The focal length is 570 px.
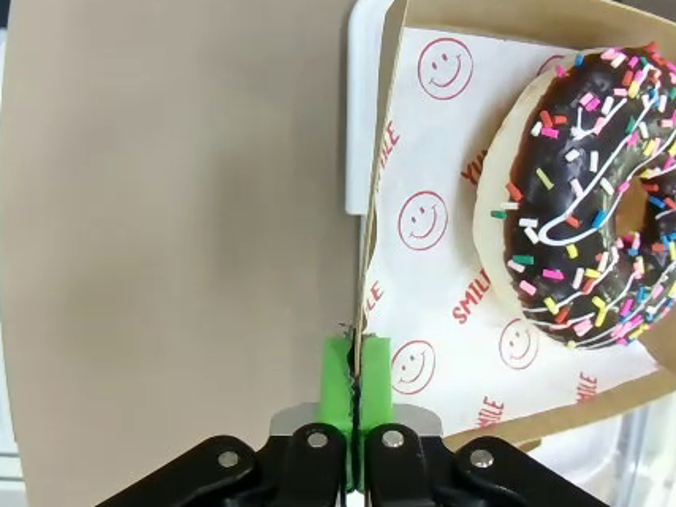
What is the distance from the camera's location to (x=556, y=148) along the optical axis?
0.519 feet

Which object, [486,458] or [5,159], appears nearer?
[486,458]

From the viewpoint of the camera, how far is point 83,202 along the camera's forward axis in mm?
373

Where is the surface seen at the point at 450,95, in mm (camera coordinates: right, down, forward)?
(36, -51, 178)

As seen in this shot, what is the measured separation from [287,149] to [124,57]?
13.7 cm

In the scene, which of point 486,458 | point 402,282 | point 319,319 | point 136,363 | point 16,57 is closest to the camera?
point 486,458

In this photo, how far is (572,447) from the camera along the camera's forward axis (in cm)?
54.0

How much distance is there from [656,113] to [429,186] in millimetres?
79

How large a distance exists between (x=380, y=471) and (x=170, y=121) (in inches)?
13.35

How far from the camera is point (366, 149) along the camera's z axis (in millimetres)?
406

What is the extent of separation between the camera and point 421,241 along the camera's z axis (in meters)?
0.183

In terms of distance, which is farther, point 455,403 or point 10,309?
point 10,309

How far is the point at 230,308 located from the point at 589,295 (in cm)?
29.1

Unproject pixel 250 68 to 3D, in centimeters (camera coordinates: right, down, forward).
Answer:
(-6.4, -13.3, 39.8)

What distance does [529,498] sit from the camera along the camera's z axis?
0.296ft

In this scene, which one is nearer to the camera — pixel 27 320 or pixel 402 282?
pixel 402 282

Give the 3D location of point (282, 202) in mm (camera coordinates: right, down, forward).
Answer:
(-41, -38, 419)

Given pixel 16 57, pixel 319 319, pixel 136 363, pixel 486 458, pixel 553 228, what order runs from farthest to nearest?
pixel 319 319, pixel 136 363, pixel 16 57, pixel 553 228, pixel 486 458

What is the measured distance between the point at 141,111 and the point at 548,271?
12.17 inches

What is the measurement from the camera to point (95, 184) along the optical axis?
1.227 ft

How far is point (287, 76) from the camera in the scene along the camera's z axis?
0.408 metres

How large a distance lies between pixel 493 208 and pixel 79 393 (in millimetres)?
344

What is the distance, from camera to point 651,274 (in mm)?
180
